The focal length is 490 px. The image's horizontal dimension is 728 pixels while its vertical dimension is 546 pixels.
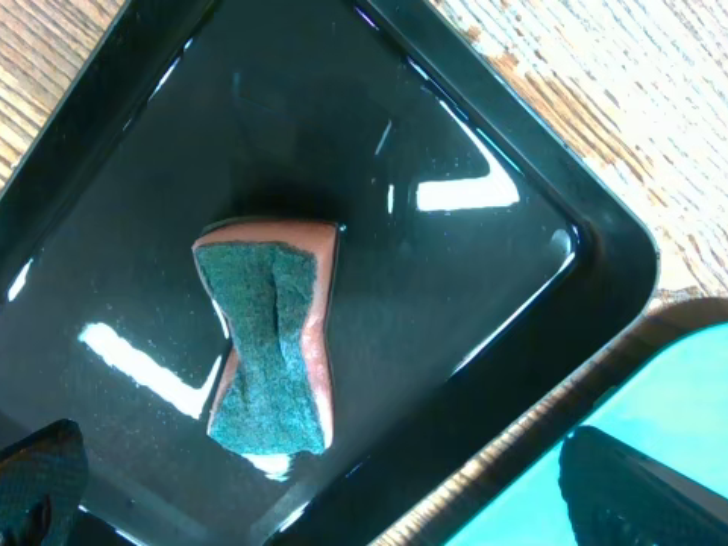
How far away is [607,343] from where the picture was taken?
0.176 meters

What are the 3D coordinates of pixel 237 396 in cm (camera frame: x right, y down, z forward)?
(-4.9, 4.7, 18.5)

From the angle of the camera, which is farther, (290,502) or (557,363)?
(290,502)

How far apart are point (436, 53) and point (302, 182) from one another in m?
0.066

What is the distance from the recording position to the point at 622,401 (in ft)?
0.767

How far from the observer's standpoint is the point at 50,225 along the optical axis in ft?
0.611

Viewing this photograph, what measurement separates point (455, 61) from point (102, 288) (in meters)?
0.162

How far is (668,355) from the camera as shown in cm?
21.1

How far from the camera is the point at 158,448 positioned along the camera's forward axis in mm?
225

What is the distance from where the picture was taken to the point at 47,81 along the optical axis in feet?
0.578

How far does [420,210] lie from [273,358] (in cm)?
8.2

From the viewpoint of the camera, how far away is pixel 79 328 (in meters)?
0.203

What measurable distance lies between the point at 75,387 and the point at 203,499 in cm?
8.3

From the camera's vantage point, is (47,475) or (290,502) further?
(290,502)

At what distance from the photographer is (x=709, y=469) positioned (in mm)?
250

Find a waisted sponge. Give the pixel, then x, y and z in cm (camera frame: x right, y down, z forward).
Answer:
(270, 357), at (-3.5, 3.1, 18.0)

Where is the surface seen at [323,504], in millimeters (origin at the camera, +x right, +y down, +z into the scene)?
(-20, 111, 236)

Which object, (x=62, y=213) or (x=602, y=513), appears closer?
(x=602, y=513)
